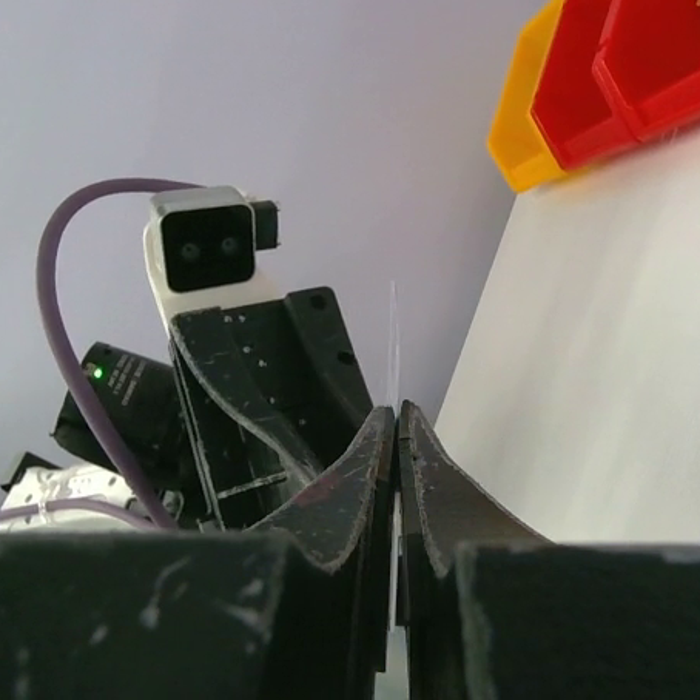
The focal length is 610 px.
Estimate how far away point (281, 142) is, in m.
0.758
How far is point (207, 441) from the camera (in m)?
0.241
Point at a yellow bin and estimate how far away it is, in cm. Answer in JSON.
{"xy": [523, 156], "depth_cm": 68.2}
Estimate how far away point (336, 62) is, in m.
0.755
